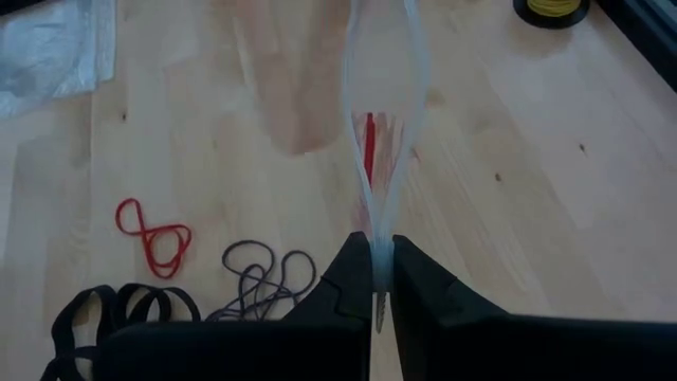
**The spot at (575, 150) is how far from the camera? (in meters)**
0.271

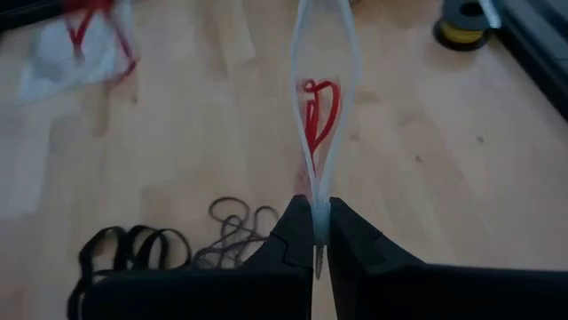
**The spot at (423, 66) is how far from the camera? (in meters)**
0.357

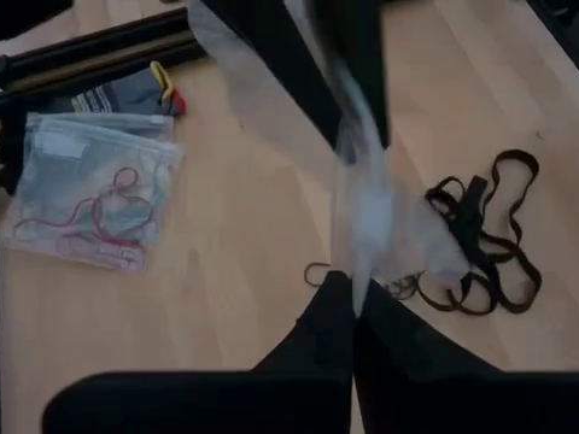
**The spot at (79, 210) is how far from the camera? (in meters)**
0.443

